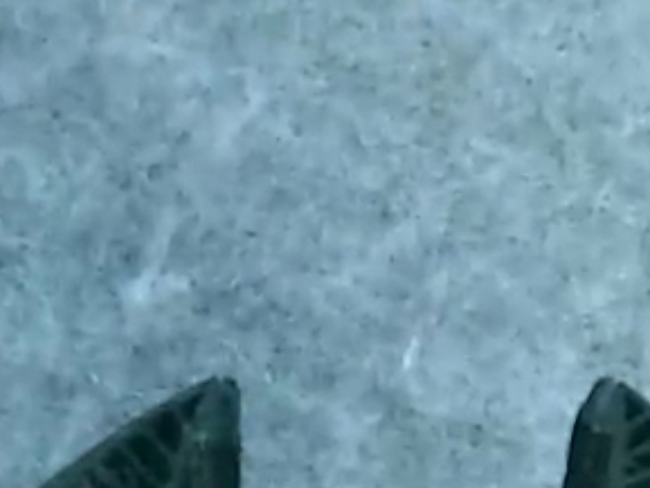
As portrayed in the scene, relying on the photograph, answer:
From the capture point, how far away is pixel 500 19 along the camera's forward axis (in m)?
0.145

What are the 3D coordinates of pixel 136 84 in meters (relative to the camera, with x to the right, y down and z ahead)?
(-0.027, -0.023, 0.144)

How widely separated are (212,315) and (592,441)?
56 millimetres

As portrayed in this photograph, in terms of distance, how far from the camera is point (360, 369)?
0.140m

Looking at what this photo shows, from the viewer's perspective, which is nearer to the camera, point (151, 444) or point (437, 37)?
point (151, 444)

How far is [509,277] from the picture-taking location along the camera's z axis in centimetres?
14.2

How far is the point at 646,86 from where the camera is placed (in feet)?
0.474

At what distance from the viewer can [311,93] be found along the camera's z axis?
0.143 m

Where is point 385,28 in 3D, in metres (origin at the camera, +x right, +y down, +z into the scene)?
(0.009, -0.031, 0.144)

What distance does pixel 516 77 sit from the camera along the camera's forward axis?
14.4 cm

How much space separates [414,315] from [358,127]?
0.091 feet

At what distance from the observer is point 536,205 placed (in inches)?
5.62

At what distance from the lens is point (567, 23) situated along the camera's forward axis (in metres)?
0.145

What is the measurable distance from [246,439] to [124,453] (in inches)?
1.25

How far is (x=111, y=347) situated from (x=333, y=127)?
0.144 feet

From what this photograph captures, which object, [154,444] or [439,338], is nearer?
[154,444]

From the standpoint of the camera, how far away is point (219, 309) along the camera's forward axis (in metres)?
0.141

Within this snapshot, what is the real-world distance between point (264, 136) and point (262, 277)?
0.066 ft

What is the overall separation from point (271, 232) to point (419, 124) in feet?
0.085

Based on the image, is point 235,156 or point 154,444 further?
point 235,156

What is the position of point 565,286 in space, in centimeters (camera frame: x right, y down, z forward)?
(3.4, 0.6, 14.2)
